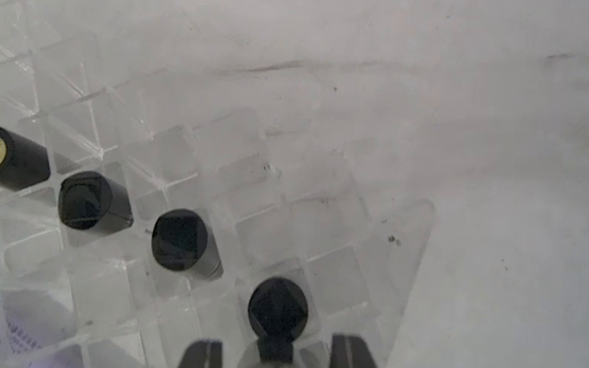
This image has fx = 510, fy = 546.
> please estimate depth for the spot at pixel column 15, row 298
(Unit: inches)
About 10.2 in
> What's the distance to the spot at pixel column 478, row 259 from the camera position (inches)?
About 10.2 in
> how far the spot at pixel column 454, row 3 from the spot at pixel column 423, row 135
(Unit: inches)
About 3.0 in
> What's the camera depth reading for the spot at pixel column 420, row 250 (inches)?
About 10.3 in
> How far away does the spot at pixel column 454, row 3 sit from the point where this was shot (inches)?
About 11.2 in
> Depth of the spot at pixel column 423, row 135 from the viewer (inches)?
About 10.6 in
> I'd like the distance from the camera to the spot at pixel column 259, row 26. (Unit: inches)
About 11.1 in
